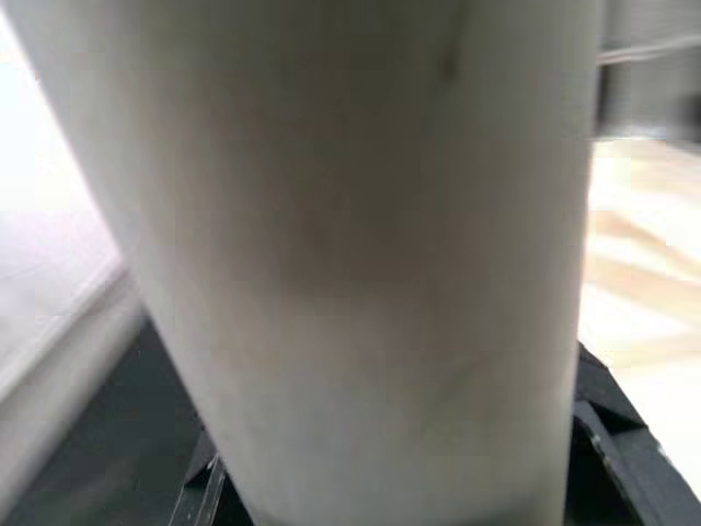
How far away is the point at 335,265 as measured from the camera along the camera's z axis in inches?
1.88

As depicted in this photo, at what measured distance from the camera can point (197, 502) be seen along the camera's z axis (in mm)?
62

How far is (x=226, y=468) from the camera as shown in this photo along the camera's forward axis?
6.4 cm

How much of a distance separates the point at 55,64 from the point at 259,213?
2.6cm

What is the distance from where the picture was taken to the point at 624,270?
28.3 centimetres

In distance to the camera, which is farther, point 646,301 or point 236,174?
point 646,301

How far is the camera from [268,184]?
0.045 meters

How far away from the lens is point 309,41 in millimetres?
39

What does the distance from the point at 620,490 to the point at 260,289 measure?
5.2cm

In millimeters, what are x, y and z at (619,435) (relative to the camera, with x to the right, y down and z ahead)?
(38, 25, 63)

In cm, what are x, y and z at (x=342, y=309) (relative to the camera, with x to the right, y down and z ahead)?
(-0.1, 0.5, 4.9)

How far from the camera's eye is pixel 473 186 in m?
0.047

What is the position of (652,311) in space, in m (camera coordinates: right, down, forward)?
(0.169, 0.029, 0.249)

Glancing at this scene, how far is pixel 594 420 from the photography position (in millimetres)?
64

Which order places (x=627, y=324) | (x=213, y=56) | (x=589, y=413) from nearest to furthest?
(x=213, y=56) < (x=589, y=413) < (x=627, y=324)

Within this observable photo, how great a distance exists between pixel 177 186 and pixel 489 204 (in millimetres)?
33

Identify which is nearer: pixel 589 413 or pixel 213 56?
pixel 213 56

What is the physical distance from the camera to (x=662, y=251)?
0.297m

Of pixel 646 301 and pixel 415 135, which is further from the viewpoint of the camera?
pixel 646 301

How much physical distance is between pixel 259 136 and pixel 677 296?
29.6cm

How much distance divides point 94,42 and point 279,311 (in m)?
0.032

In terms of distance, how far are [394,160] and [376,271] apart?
0.012 metres

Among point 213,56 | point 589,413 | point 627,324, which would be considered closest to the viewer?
point 213,56
